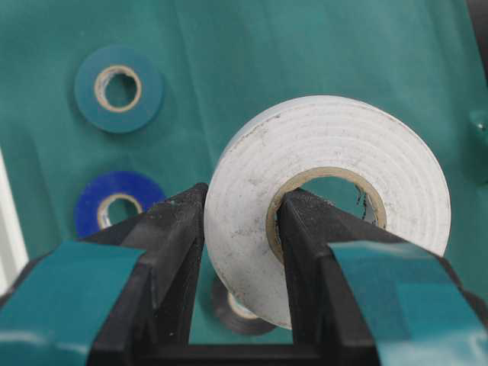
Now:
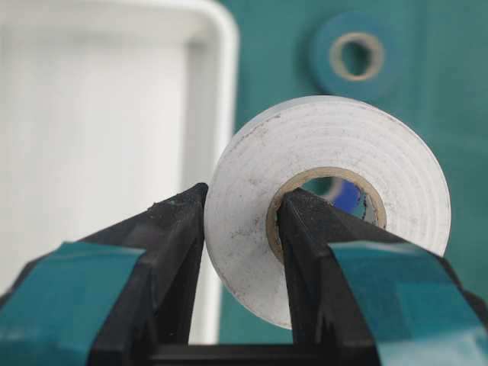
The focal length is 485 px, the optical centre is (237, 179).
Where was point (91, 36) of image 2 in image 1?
out of view
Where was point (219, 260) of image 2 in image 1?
moved
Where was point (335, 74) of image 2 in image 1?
[102, 110]
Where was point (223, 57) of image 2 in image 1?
out of view
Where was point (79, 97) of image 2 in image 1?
out of view
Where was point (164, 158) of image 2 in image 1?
out of view
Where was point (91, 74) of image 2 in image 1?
out of view
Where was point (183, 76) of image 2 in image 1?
out of view
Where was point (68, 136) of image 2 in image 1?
out of view
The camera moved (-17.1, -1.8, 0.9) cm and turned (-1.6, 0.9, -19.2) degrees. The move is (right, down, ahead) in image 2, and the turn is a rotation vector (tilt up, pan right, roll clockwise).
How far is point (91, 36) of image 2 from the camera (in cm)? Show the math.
Same point in image 1: out of view, so can't triangulate
Depth: about 40.4 cm
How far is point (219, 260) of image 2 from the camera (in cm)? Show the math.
Same point in image 1: it moved, so can't triangulate
Depth: about 13.7 cm
